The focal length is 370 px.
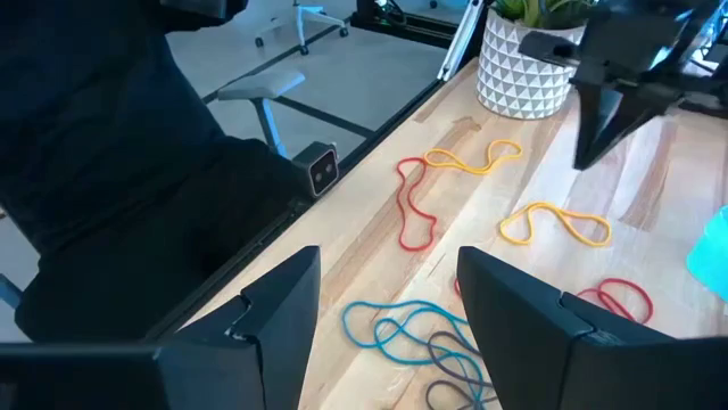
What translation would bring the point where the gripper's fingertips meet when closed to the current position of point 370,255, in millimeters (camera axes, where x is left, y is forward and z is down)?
(2, 258, 33)

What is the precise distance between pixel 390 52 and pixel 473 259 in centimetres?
274.4

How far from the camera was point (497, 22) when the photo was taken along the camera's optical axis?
1.535 feet

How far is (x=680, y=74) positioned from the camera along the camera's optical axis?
257mm

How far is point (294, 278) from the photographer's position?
82 mm

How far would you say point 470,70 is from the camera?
2.070ft

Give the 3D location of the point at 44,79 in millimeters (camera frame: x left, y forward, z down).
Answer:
(471, 544, -184)

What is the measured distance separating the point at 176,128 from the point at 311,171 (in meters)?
0.443

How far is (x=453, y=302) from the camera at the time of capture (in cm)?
32.8

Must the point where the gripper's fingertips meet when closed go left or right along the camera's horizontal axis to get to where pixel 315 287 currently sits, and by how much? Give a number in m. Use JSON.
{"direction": "left", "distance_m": 0.023}

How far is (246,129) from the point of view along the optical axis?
6.481 feet

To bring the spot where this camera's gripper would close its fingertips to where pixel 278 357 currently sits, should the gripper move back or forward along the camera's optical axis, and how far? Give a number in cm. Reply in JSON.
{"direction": "back", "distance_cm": 4.2}

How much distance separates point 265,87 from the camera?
0.753 metres

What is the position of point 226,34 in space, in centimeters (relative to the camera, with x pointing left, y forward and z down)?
(107.6, 293.3, -134.2)

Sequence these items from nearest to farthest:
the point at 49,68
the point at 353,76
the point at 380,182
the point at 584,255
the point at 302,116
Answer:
1. the point at 584,255
2. the point at 380,182
3. the point at 49,68
4. the point at 302,116
5. the point at 353,76

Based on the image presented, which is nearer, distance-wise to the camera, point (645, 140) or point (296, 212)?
point (296, 212)

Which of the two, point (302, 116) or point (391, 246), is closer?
point (391, 246)

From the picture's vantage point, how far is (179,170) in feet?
2.243

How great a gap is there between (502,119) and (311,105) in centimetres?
176.4

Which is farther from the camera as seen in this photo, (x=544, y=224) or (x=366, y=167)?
(x=366, y=167)

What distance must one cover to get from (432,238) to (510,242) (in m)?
0.078

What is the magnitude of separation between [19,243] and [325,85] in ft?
5.554

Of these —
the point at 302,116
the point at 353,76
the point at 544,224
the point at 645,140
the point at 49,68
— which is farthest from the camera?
the point at 353,76

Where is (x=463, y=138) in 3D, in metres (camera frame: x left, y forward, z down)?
(-0.136, 0.497, -0.087)

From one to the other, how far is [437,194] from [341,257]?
13.7cm

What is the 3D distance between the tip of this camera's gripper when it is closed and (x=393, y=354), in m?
0.215

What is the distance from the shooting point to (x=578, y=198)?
0.412 meters
